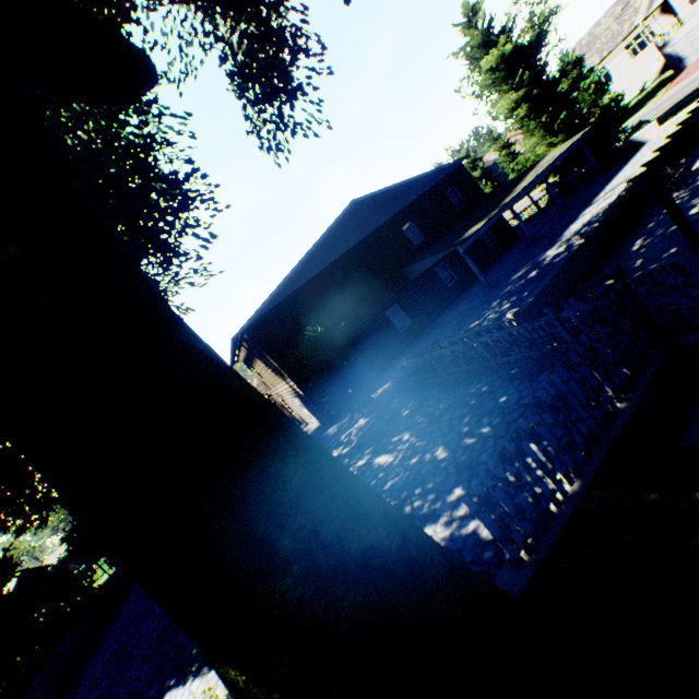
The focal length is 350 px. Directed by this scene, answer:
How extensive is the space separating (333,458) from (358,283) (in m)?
19.0

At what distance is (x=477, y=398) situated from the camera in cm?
945

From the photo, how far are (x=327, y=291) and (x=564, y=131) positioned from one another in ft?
69.2

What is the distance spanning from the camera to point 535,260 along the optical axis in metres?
17.2

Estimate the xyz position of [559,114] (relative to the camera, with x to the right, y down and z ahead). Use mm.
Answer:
(14541, -16278, 24172)

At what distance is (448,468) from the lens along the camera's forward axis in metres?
7.70

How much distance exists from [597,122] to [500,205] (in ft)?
42.1

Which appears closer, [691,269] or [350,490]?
[350,490]

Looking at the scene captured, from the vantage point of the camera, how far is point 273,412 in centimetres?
289

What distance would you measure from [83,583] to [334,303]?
20156mm

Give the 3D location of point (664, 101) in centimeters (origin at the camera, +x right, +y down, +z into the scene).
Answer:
(2826, -2228, 3134)

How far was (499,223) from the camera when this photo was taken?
26.1 m

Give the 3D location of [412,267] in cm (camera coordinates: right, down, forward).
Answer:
(387, -508, 2153)

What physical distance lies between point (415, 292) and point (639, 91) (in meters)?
45.8

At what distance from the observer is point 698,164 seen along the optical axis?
15.3 m

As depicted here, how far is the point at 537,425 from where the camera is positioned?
16.4 ft

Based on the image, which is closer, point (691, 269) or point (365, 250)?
point (691, 269)

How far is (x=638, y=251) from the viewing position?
12367 millimetres

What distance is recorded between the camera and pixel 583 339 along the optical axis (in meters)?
5.60

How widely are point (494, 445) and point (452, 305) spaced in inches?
664

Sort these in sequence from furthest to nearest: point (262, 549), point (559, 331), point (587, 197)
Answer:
point (587, 197) → point (559, 331) → point (262, 549)

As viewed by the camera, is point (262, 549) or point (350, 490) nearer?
point (262, 549)

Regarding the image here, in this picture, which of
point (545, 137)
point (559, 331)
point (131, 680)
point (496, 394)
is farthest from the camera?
point (545, 137)
